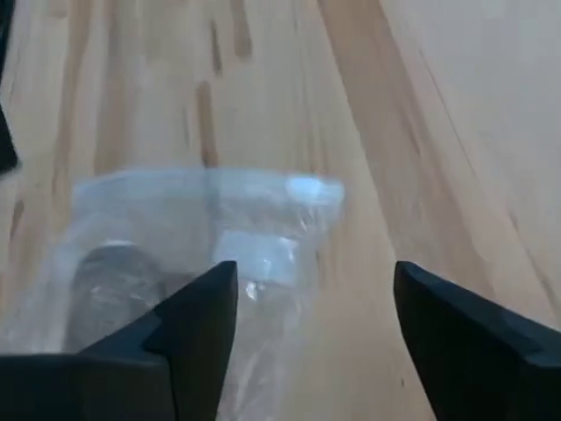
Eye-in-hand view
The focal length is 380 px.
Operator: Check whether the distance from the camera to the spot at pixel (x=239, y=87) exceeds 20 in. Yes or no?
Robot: No.
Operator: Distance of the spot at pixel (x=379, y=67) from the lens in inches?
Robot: Approximately 7.2 in.
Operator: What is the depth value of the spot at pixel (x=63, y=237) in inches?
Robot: Approximately 9.9 in.
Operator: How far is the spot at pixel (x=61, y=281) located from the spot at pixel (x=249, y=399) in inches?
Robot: Approximately 6.0 in.
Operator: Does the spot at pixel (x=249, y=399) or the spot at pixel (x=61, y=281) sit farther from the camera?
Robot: The spot at pixel (x=61, y=281).
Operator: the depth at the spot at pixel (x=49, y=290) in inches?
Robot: Approximately 9.5 in.
